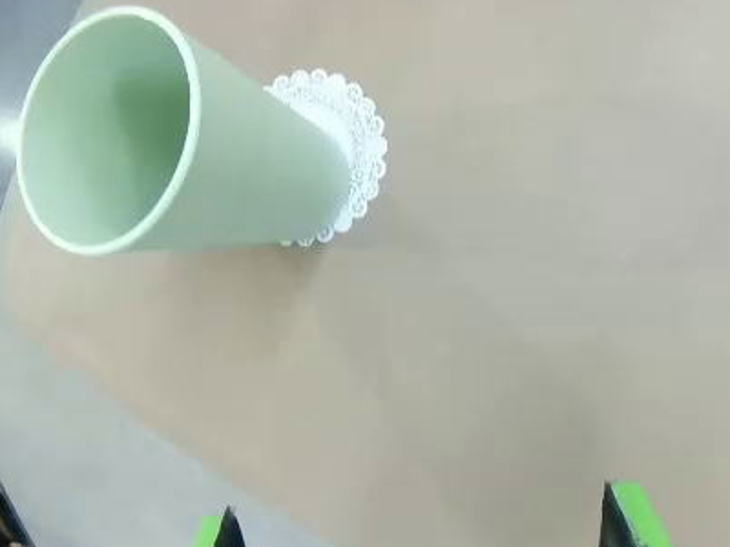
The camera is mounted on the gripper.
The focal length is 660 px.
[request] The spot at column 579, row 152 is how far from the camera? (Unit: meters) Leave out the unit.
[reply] 0.307
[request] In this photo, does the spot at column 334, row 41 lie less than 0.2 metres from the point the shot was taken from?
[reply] no
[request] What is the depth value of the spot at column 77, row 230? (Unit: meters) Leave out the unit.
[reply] 0.220
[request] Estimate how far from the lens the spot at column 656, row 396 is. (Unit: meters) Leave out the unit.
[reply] 0.294
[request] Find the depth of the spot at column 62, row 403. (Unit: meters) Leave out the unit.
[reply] 1.455
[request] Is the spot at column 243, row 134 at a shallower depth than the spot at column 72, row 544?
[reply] yes
